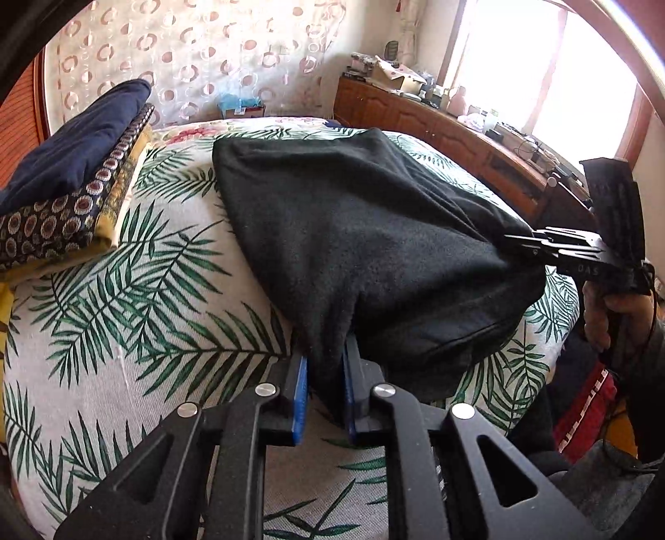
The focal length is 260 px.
(1) Range to the point at <435, 165>? (Unit: m) No need to be exact.
Solution: Roughly 0.39 m from the viewpoint.
(2) From the camera's point of view, is the point at <111, 348> or the palm-leaf cover near <144, 290> farther away?
Solution: The farther one is the palm-leaf cover near <144, 290>.
(3) Is the wooden cabinet near <457, 132> further back in the scene than the black fleece garment near <353, 231>? Write 1 for yes and 0 for no.
Solution: 1
(4) I'd like the distance from the camera to the point at <391, 319>. (Unit: m) No need to be exact.
Solution: The depth is 0.14 m.
(5) I'd like the distance from the camera to the point at <228, 359>. (Unit: m) No need to be exact.
Solution: 0.13 m.
(6) The point at <350, 99> vs the point at <265, 143>, which is nearer the lens?
Solution: The point at <265, 143> is closer.
